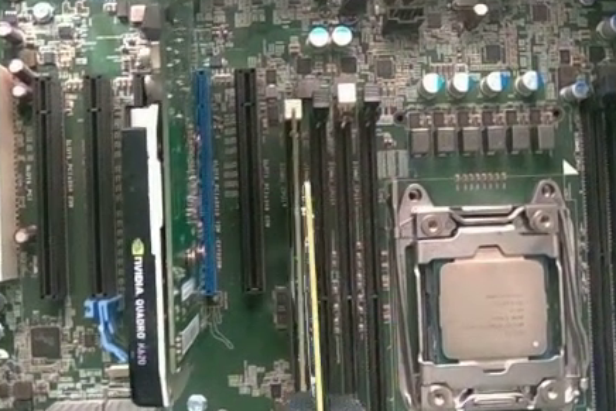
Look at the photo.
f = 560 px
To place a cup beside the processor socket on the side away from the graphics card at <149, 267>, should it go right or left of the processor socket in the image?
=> Right.
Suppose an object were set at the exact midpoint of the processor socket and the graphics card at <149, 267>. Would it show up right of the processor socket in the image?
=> No.
